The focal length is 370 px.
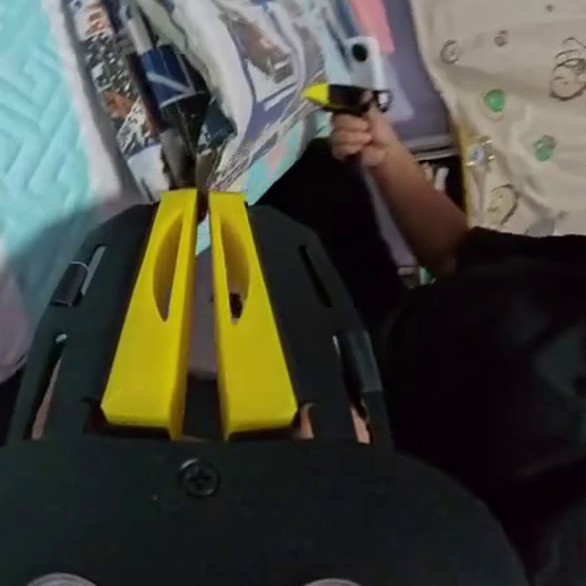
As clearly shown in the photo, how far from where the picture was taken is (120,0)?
13.5 centimetres

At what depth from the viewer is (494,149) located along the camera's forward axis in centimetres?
135.8

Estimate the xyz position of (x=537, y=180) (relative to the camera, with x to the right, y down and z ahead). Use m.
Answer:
(1.053, -0.394, 1.367)

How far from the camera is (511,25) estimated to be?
3.565ft

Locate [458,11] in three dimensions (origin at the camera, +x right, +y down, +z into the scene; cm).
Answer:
(71.4, -101.4, 110.9)

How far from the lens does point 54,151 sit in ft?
0.531

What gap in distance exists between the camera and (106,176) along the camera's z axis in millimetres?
201

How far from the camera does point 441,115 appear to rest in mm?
1379

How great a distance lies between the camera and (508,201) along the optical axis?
4.721 ft

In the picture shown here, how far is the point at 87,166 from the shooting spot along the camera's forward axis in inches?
7.33

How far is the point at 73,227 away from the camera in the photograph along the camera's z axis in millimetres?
183

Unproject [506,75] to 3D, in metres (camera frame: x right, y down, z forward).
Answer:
(0.903, -0.779, 1.208)
